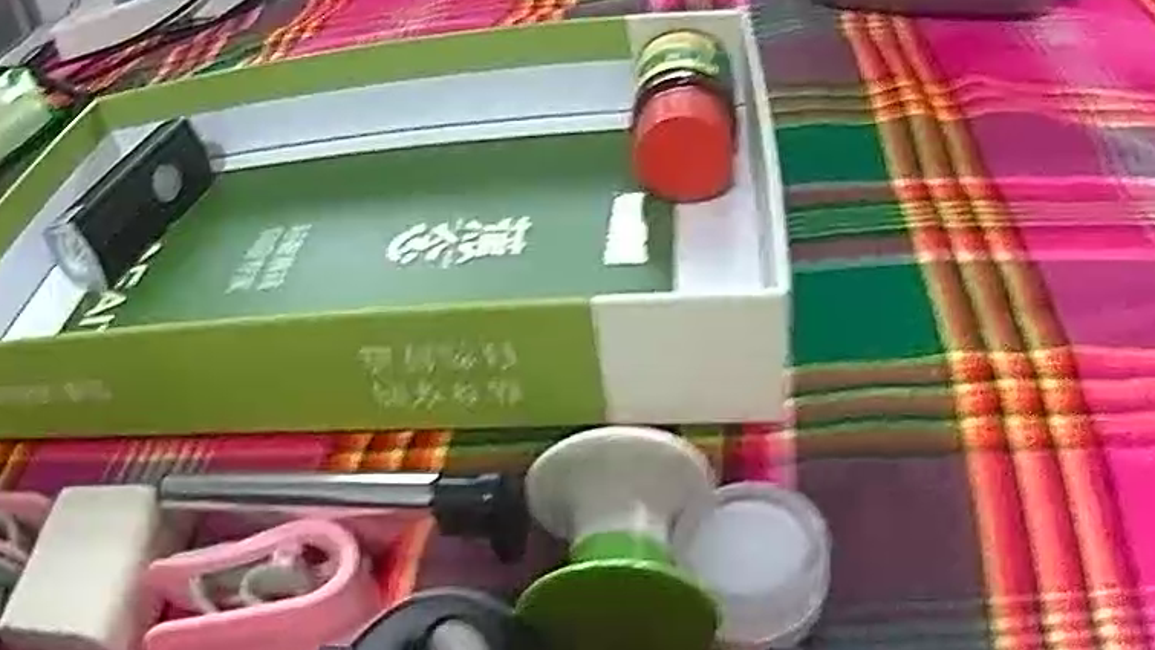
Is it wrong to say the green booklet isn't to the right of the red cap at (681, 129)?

No

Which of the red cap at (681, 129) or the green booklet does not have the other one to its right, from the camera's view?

The red cap

